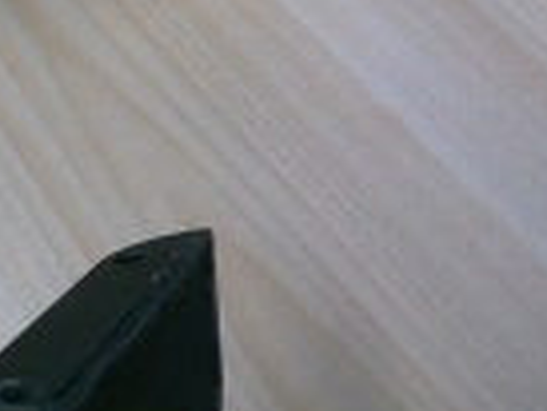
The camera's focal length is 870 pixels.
<question>Check whether the distance from the camera to the spot at pixel <73, 5> is below 5 inches.
Options: No | Yes</question>
<answer>No</answer>
<question>Checking: how far is the spot at pixel <245, 401> from the spot at pixel <73, 5>?
Options: 3.4 inches | 5.2 inches | 2.3 inches | 7.8 inches</question>
<answer>3.4 inches</answer>
<question>What's the z-distance of the spot at pixel <165, 333> from the camera?
Options: 1.7 inches | 3.3 inches</question>
<answer>3.3 inches</answer>
<question>Along the viewing direction, how far away is the spot at pixel <217, 221>?
Options: 11.9 inches | 6.0 inches</question>
<answer>6.0 inches</answer>
